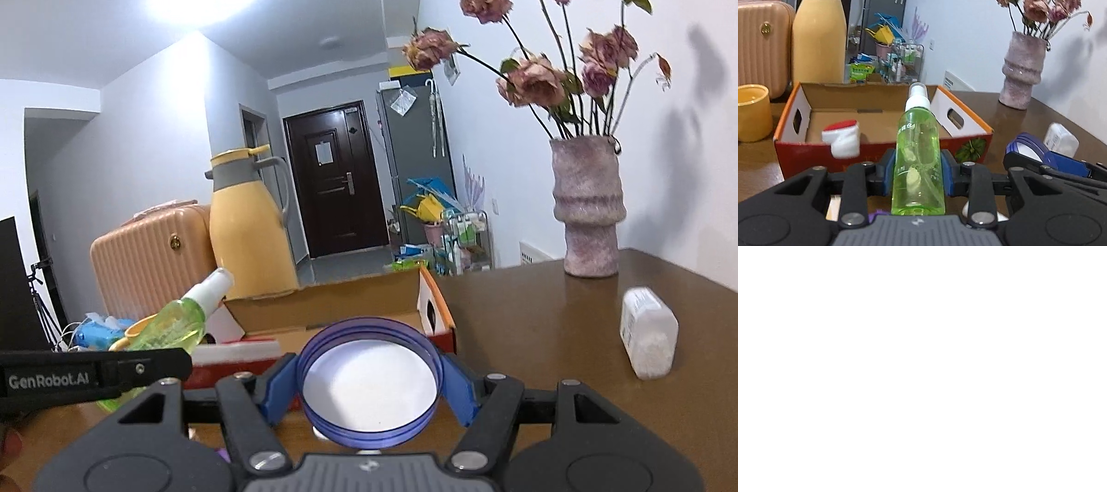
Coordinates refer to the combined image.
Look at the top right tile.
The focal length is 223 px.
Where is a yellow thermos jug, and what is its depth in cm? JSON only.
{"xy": [820, 31], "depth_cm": 44.5}
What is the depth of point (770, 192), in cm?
6.4
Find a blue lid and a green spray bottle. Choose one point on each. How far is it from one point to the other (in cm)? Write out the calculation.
Blue lid: at (1029, 143), depth ≈ 21.8 cm
Green spray bottle: at (918, 154), depth ≈ 13.1 cm
Difference across the image ≈ 12.2 cm
Depth difference = 21.8 − 13.1 = 8.7 cm
Total distance = √(difference across the image² + depth difference²) = √(12.2² + 8.7²) = 15.0 cm
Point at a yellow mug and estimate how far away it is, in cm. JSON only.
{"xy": [745, 112], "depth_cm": 29.2}
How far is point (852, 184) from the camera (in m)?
0.081
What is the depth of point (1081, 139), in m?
0.534
